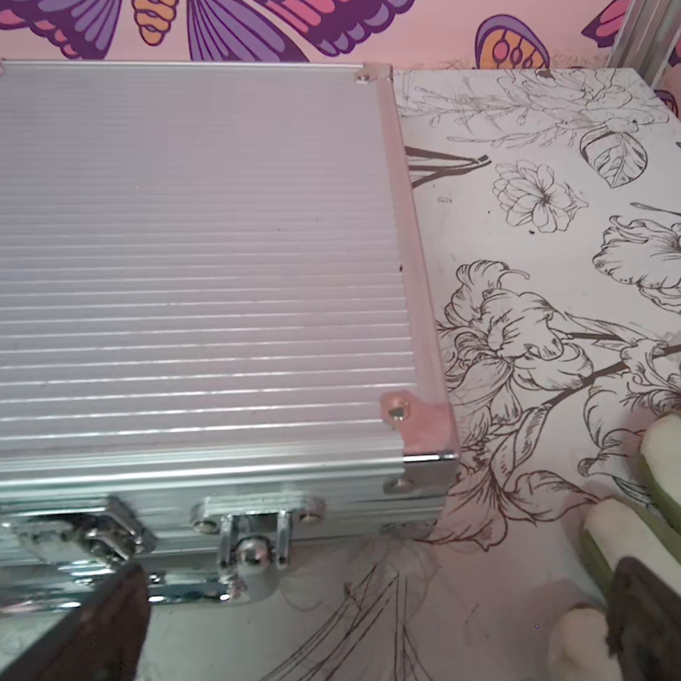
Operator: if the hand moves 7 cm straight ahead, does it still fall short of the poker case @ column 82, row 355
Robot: No.
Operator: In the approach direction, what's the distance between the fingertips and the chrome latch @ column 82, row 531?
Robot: About 2.2 cm.
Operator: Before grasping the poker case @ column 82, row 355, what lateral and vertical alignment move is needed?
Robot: About 8.6 cm to the left and 2.0 cm up.
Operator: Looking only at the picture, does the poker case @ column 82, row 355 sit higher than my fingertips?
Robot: Yes.
